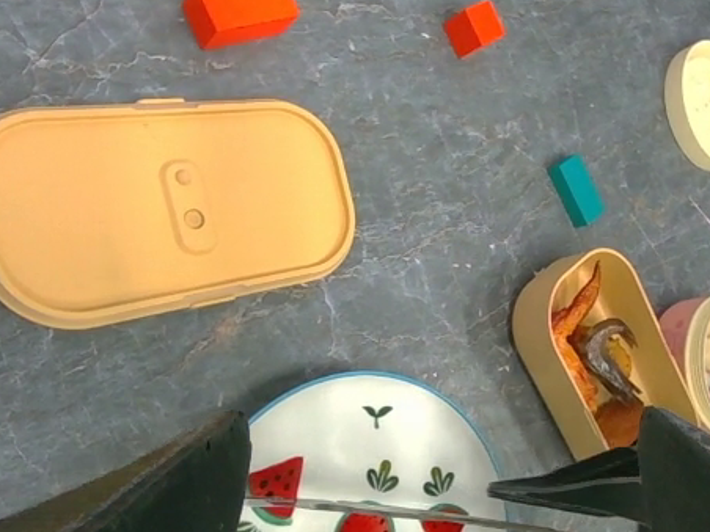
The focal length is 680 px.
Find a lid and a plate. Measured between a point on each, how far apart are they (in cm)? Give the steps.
Lid: pixel (157, 204), depth ≈ 33.0 cm
Plate: pixel (362, 440), depth ≈ 38.8 cm
Difference in the image plane ≈ 15.4 cm
Depth difference = 38.8 - 33.0 = 5.8 cm
Total distance = √(difference in the image plane² + depth difference²) = √(15.4² + 5.8²) = 16.5 cm
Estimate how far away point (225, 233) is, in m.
0.349
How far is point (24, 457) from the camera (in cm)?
29.7
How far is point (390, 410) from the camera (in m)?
0.397
